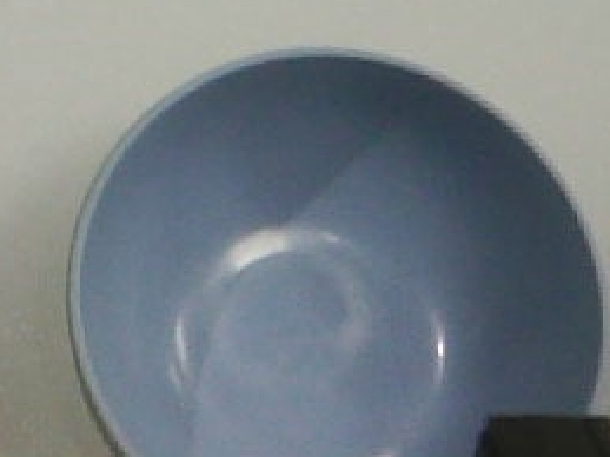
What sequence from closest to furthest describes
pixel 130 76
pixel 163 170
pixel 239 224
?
pixel 163 170 < pixel 239 224 < pixel 130 76

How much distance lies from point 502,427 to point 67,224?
0.26 meters

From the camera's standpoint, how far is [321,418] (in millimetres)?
333

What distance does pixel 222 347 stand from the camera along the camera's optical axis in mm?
332

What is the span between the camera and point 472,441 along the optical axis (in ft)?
1.03

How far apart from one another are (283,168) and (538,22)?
11.8 cm

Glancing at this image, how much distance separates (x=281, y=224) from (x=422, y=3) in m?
0.10

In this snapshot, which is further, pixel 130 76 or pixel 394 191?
pixel 130 76

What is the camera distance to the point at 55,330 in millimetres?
343

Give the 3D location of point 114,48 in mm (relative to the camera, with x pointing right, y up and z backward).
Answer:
(-62, 59, -373)

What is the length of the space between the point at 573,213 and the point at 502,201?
2.3 cm

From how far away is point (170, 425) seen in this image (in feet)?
0.99

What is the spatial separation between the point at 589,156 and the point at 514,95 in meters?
0.03

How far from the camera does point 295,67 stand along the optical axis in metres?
0.30

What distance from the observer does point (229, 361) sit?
33.2cm

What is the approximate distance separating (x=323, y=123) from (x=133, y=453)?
114mm

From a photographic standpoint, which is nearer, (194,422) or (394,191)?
(194,422)

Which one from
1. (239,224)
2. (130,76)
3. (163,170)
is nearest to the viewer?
(163,170)

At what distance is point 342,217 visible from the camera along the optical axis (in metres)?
0.34

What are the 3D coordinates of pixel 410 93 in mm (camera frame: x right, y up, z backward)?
(29, 37, -315)

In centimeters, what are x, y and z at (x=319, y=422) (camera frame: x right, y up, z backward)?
(0.4, -5.6, -33.2)

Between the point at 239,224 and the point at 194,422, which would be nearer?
the point at 194,422

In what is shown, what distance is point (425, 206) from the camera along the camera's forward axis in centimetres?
34.1
